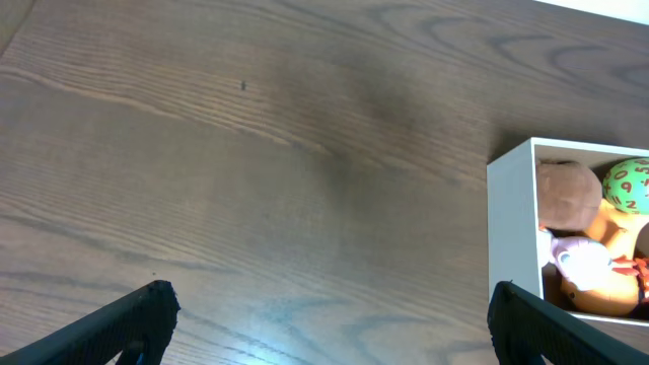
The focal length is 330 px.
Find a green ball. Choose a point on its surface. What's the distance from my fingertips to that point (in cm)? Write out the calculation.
Where the fingertips would meet: at (323, 299), depth ≈ 9.5 cm
Green ball: at (625, 184), depth ≈ 36.6 cm
Ahead = object depth - fingertip depth = 36.6 - 9.5 = 27.1 cm
Right of the fingertips ≈ 33.6 cm
Down from the fingertips ≈ -3.2 cm
Distance = √(ahead² + right² + down²) = √(27.1² + 33.6² + (-3.2)²) = 43.3 cm
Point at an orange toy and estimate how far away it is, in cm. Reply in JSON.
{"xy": [616, 227], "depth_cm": 38.5}
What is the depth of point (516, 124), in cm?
48.2
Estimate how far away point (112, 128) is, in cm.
46.3
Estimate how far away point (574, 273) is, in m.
0.356
